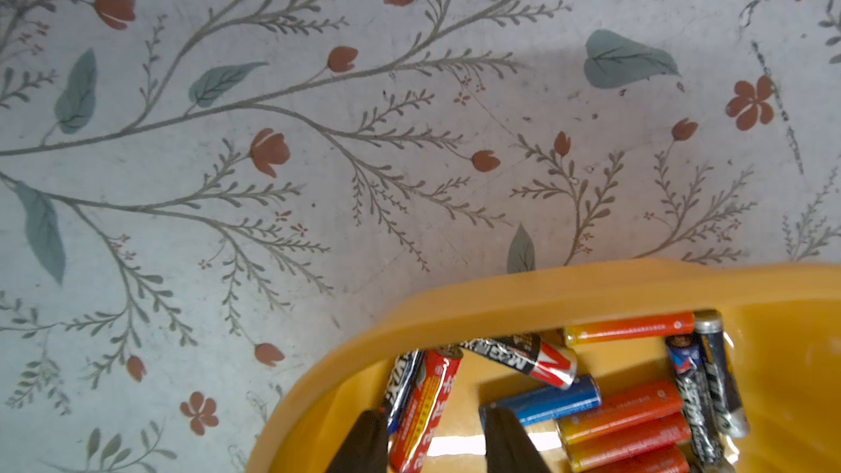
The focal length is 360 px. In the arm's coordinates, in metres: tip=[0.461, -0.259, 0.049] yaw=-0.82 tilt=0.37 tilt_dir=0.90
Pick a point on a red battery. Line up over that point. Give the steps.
Red battery: at (425, 413)
Where the gripper would land: (452, 365)
Error right in the picture ≈ -0.010 m
Error up in the picture ≈ -0.017 m
Picture right, in the arm's axes = (cos(yaw), sin(yaw)) = (cos(-0.82), sin(-0.82)) = (0.682, -0.731)
Picture up, in the arm's axes = (-sin(yaw), cos(yaw)) = (0.731, 0.682)
Move = error right · picture right + error up · picture up = -0.010 · (0.682, -0.731) + (-0.017) · (0.731, 0.682) = (-0.019, -0.004) m
Goal = tip + move = (0.461, -0.259) + (-0.019, -0.004) = (0.442, -0.263) m
Distance to move = √((-0.019)² + (-0.004)²) = 0.019 m
Lined up to begin with (within 0.02 m)? 0.019 < 0.02, so yes
